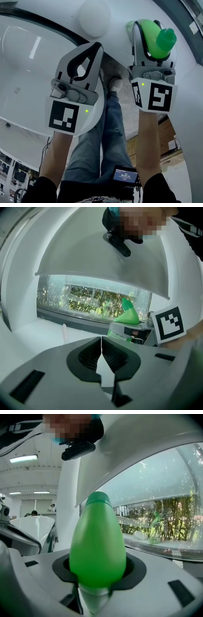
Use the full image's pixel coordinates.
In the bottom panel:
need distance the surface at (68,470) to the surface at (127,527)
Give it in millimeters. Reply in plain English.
Estimated: 858 mm.
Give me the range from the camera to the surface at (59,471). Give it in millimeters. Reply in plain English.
Close to 2136 mm.
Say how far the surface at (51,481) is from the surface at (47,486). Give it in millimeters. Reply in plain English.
My estimate is 778 mm.
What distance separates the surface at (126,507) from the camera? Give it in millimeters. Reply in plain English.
It's 539 mm away.
